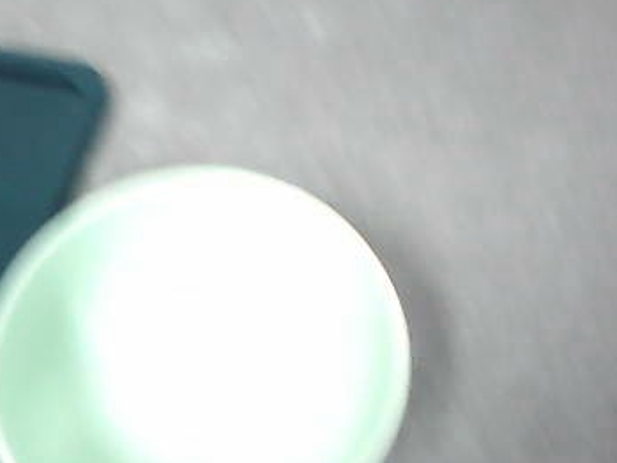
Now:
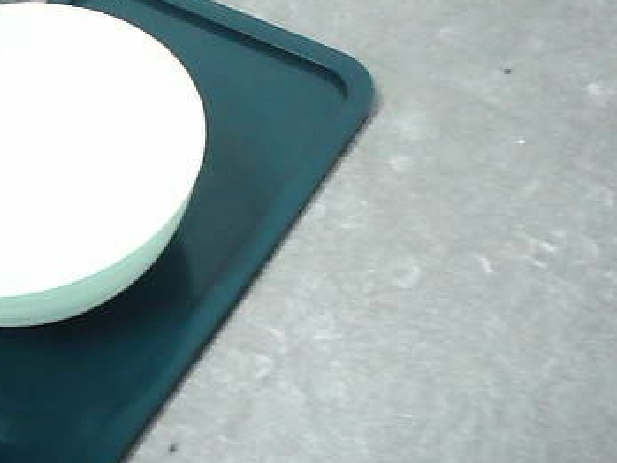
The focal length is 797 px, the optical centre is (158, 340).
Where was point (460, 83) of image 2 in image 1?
[192, 58]
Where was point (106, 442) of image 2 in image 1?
out of view
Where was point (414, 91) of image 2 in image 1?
[151, 77]
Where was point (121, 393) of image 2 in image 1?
out of view
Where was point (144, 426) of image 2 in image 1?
out of view
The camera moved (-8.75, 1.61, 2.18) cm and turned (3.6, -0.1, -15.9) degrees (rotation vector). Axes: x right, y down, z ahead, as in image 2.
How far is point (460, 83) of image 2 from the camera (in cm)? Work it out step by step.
In image 1: (192, 58)
Lens distortion: small
With the camera's turn undone = (192, 58) rotated by (-3.6, 0.1, 15.9) degrees = (260, 132)
Shift in x = 260 - 460 = -200 px
Pixels from centre = 260 - 158 = 102 px
Depth = (focal length * move right - pixels from centre * move ahead) / shift = (797 * (-8.75) - 102 * 2.18) / (-200) = (-6973.75 - 222.36) / (-200) = -7196.11 / (-200) = 36.0 cm
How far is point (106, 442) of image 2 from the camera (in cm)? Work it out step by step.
In image 1: out of view, so can't triangulate
Estimated depth ~ 27.6 cm
